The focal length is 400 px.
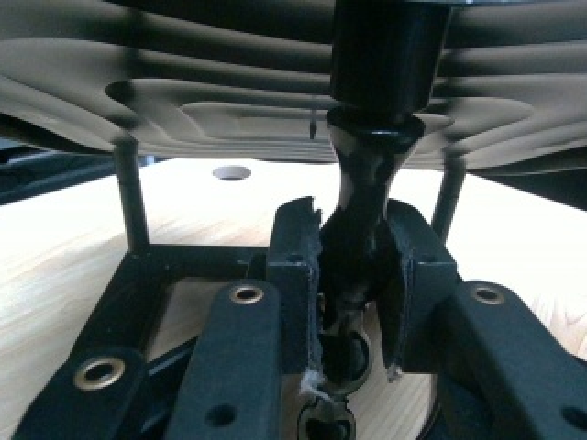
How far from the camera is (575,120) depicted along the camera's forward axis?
9.8 cm

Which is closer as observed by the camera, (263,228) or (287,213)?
(287,213)

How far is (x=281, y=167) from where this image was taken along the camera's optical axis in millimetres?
529

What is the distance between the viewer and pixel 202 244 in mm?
367

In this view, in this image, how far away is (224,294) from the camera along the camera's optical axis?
7.4cm

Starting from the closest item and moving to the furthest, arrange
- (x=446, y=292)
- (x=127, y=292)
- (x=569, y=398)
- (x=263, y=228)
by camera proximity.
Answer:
(x=569, y=398)
(x=446, y=292)
(x=127, y=292)
(x=263, y=228)

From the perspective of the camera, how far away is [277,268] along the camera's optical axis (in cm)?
7.8

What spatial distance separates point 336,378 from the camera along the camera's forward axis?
98 millimetres

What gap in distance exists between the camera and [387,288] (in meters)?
0.090

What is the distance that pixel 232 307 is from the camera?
70 mm

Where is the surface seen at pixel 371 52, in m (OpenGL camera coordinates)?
(0.012, 0.026, -0.061)

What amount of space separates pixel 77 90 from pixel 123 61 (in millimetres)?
26

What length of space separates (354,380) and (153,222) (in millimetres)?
334

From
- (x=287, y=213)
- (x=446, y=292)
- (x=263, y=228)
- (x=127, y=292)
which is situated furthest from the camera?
(x=263, y=228)

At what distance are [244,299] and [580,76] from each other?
0.075 metres

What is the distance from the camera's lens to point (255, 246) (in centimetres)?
33.8

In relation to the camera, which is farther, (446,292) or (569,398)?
(446,292)

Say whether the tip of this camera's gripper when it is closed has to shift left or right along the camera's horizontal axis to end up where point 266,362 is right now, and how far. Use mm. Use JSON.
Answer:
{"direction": "left", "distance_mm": 18}

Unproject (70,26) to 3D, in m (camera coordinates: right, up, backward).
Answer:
(-0.037, 0.032, -0.066)

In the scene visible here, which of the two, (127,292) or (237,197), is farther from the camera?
(237,197)

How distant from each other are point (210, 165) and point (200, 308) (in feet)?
0.884

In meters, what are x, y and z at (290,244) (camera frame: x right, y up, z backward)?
(-0.001, -0.005, -0.084)

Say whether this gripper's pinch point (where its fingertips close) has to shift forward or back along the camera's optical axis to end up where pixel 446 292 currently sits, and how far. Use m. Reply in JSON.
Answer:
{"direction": "back", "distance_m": 0.035}

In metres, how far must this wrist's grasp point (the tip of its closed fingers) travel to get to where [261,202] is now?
0.337

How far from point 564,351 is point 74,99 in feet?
0.394

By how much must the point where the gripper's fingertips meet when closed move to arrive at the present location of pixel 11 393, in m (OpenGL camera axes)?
(-0.174, -0.092, -0.116)

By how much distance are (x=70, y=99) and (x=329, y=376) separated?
97 millimetres
